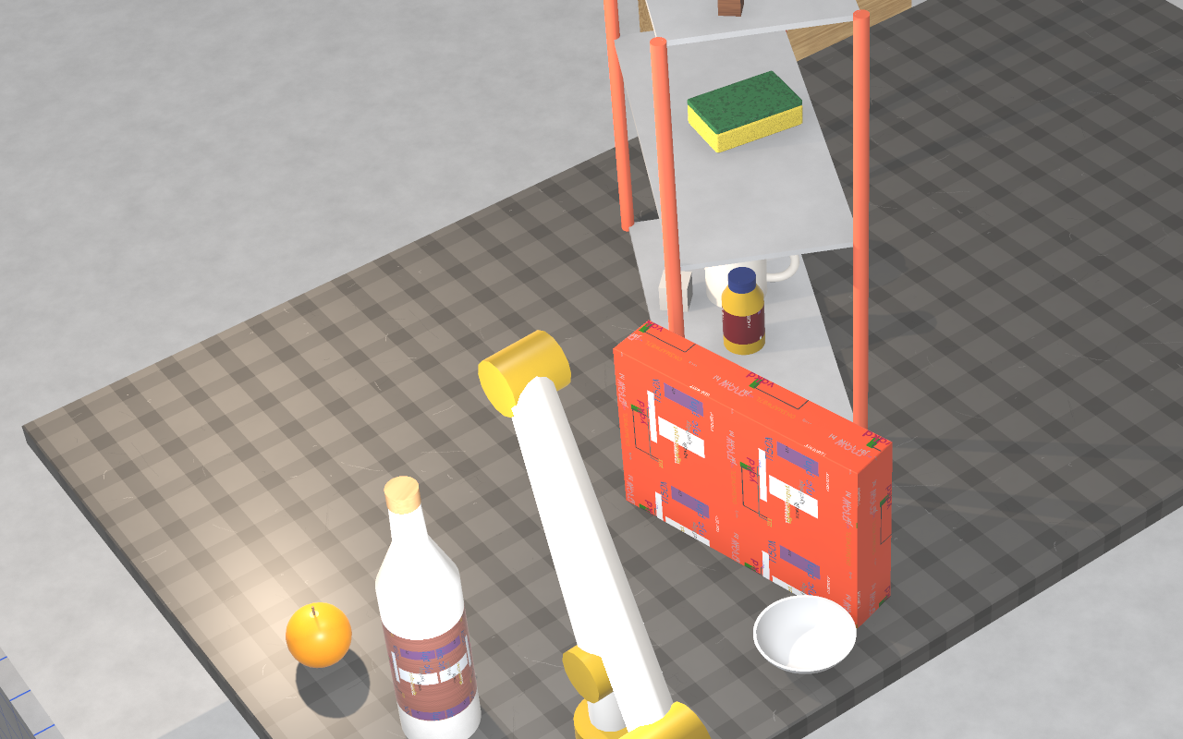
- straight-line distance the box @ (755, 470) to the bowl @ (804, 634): 0.17 meters
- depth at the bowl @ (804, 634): 2.30 meters
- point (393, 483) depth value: 2.07 meters
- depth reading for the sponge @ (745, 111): 2.45 meters
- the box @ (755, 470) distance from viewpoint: 2.27 meters
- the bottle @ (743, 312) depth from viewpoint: 2.57 meters
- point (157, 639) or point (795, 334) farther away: Point (157, 639)
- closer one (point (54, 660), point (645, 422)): Point (645, 422)
